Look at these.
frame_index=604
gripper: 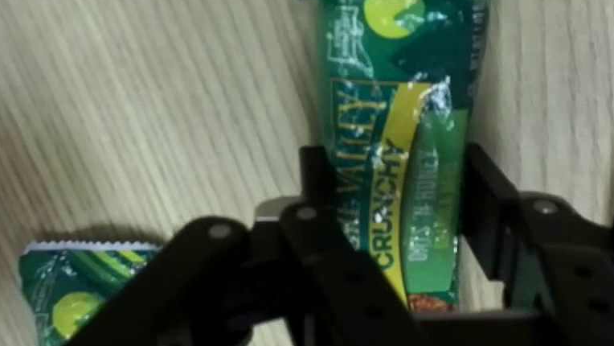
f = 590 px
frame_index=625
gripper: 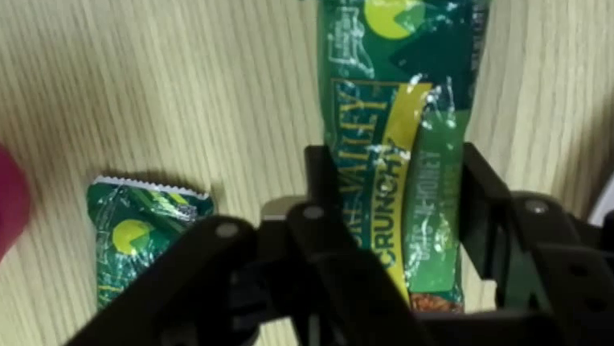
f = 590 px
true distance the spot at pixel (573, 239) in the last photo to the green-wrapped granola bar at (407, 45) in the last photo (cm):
5.6
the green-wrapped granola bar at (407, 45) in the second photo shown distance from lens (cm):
13.9
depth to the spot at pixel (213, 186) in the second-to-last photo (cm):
18.4
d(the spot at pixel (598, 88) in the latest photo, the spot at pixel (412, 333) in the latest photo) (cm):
16.7
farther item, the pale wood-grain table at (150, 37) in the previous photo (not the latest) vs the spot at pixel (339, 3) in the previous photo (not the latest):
pale wood-grain table at (150, 37) in the previous photo (not the latest)
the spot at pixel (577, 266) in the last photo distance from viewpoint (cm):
10.2
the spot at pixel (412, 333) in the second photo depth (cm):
8.4
